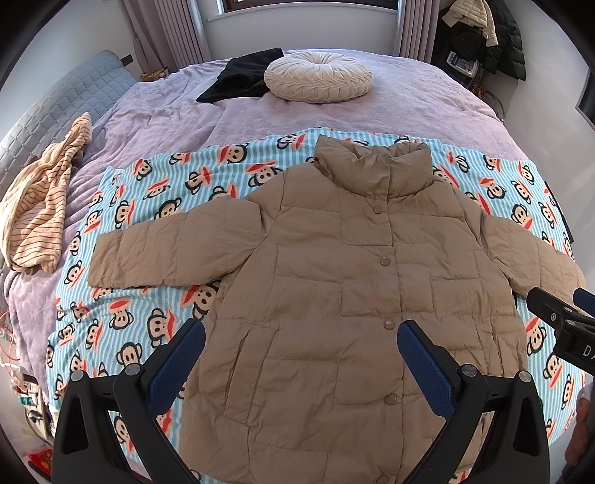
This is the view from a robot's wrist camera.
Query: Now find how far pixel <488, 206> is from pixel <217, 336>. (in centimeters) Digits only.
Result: 59.8
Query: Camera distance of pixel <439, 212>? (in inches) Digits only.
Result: 14.5
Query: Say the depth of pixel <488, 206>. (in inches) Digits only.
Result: 15.2
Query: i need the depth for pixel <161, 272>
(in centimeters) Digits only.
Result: 36.6
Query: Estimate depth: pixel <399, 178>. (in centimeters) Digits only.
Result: 37.8
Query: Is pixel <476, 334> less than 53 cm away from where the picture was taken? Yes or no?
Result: Yes
